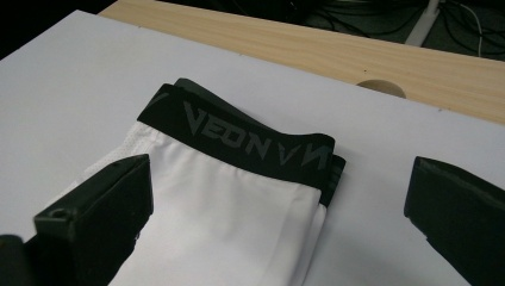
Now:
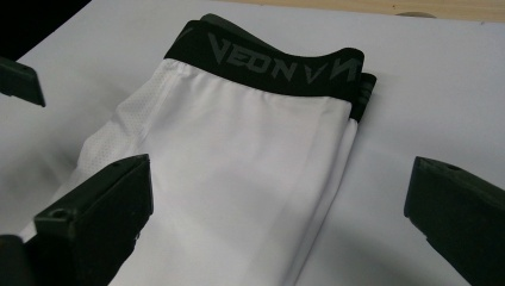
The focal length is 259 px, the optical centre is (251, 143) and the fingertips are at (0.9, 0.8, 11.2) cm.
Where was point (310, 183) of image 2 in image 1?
[279, 275]
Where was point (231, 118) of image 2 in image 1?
[203, 191]
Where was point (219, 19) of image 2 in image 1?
[195, 86]
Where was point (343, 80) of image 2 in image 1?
[314, 168]
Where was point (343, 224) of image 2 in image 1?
out of view
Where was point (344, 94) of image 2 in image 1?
[315, 182]
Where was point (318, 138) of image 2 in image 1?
[288, 224]
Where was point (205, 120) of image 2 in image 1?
[177, 190]
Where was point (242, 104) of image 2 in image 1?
[215, 178]
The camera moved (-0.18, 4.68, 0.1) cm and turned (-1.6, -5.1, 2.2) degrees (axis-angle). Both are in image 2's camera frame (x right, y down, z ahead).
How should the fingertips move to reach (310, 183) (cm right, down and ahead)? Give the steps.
In image 1: (279, 275)
Lens distortion: small
With the camera's turn undone = (279, 275) rotated by (1.6, 5.1, -2.2) degrees = (307, 266)
Parallax in y = 266 - 183 = 83 px
Pixels from centre = 266 - 143 = 123 px
Depth = (focal length · move down - pixels from centre · move ahead) / parallax = (259 · 4.68 - 123 · 0.1) / 83 = (1212.12 - 12.3) / 83 = 1199.82 / 83 = 14.5 cm
Right of the camera = (x - centre x) · depth / focal length = (310 - 251) · 14.5 / 259 = 3.3 cm
Down from the camera = (y - centre y) · depth / focal length = (183 - 143) · 14.5 / 259 = 2.2 cm
From the fingertips = (right, down, depth) - fingertips = (3.3, 2.2, 14.5) - (0.9, 0.8, 11.2) = (2.4, 1.4, 3.3) cm
Would closing now pinch that exact spot? no
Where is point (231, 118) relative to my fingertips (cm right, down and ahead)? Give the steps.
In image 1: (203, 191)
Lens distortion: small
With the camera's turn undone = (203, 191) rotated by (1.6, 5.1, -2.2) degrees = (228, 184)
Parallax in y = 184 - 118 = 66 px
Pixels from centre = 184 - 143 = 41 px
Depth = (focal length · move down - pixels from centre · move ahead) / parallax = (259 · 4.68 - 41 · 0.1) / 66 = (1212.12 - 4.1) / 66 = 1208.02 / 66 = 18.3 cm
Right of the camera = (x - centre x) · depth / focal length = (231 - 251) · 18.3 / 259 = -1.4 cm
Down from the camera = (y - centre y) · depth / focal length = (118 - 143) · 18.3 / 259 = -1.8 cm
From the fingertips = (right, down, depth) - fingertips = (-1.4, -1.8, 18.3) - (0.9, 0.8, 11.2) = (-2.3, -2.6, 7.1) cm
Would closing now pinch that exact spot? no
